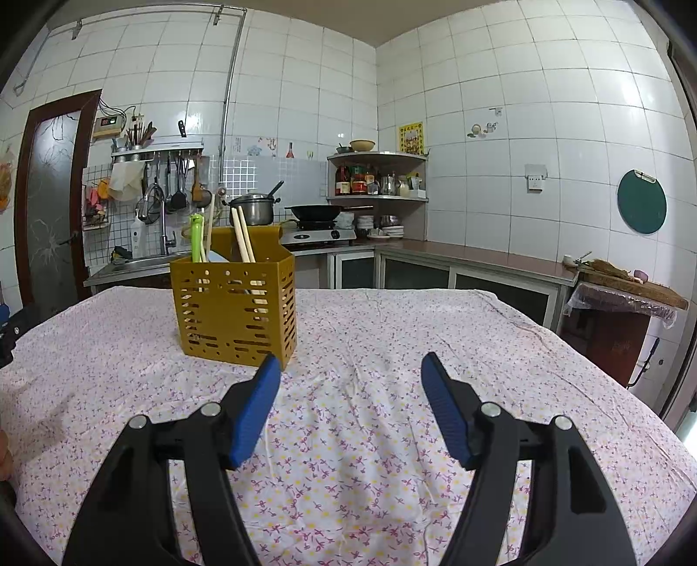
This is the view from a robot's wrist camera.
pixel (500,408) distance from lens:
7.0 cm
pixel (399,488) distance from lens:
15.1 cm
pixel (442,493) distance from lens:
14.0 cm
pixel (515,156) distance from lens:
127.5 cm
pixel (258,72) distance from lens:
137.0 cm
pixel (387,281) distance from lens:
159.2 cm
